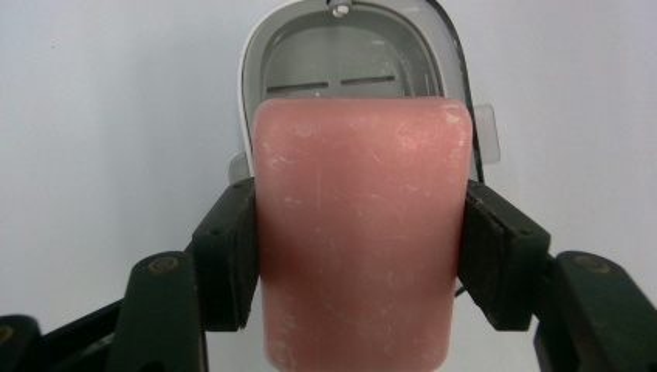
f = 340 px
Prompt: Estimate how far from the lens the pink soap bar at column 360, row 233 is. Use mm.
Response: 74 millimeters.

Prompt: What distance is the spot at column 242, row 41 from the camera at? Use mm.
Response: 175 millimeters.

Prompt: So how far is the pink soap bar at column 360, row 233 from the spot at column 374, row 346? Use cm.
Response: 2.9 centimeters.

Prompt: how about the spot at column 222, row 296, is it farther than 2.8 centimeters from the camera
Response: Yes.

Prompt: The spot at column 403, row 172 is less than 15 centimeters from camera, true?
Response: Yes.

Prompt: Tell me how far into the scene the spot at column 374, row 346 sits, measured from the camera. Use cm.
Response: 8.0 centimeters.

